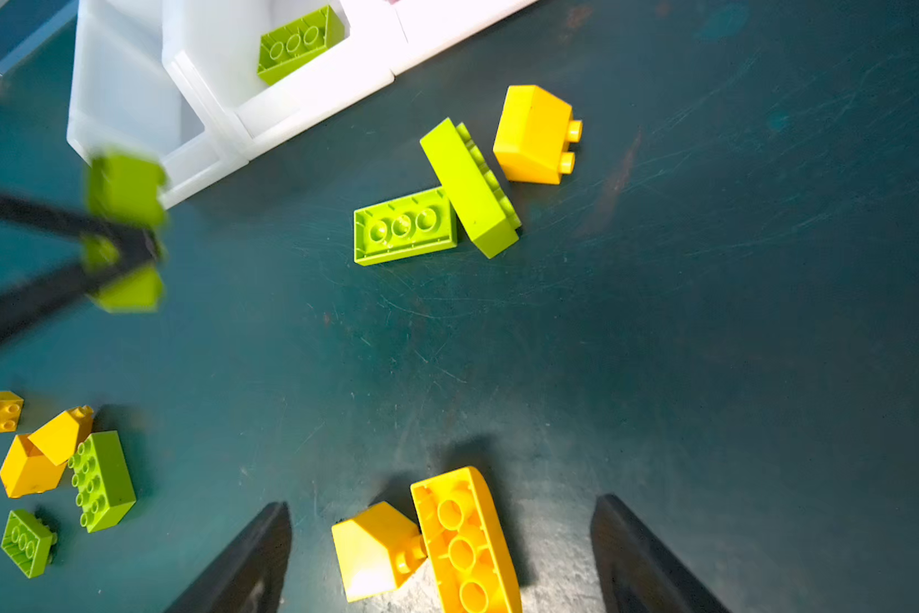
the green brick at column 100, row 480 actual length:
69 millimeters
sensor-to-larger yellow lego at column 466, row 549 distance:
171 millimeters
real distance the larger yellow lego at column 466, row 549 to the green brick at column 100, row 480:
300 millimeters
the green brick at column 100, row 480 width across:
43 millimeters
